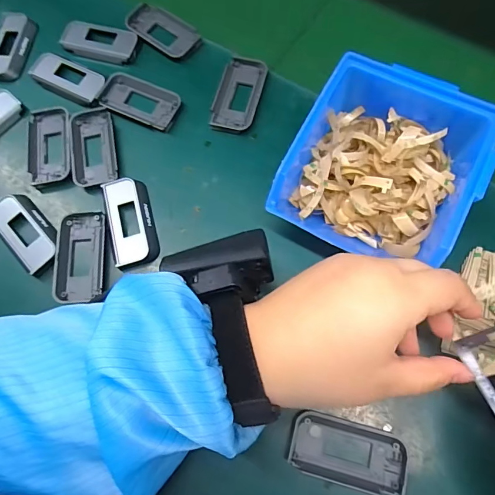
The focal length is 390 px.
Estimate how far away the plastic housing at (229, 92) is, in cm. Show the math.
Opposite edges: (248, 59), (225, 130)
Physical size ≈ 6.8 cm
Size in the image = √((248 - 225)² + (130 - 59)²) = 75 px
Depth = focal length × physical size / size in the image = 390 × 6.8 / 75 = 35.4 cm
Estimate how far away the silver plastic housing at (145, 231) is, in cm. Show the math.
Opposite edges: (122, 177), (138, 265)
Physical size ≈ 7.3 cm
Size in the image = √((138 - 122)² + (265 - 177)²) = 89 px
Depth = focal length × physical size / size in the image = 390 × 7.3 / 89 = 32.0 cm
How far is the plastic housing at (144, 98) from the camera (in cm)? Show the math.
Opposite edges: (105, 86), (175, 115)
Physical size ≈ 6.9 cm
Size in the image = √((175 - 105)² + (115 - 86)²) = 76 px
Depth = focal length × physical size / size in the image = 390 × 6.9 / 76 = 35.4 cm
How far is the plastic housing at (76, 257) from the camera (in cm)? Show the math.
Opposite edges: (81, 213), (77, 303)
Physical size ≈ 7.4 cm
Size in the image = √((81 - 77)² + (303 - 213)²) = 90 px
Depth = focal length × physical size / size in the image = 390 × 7.4 / 90 = 32.1 cm
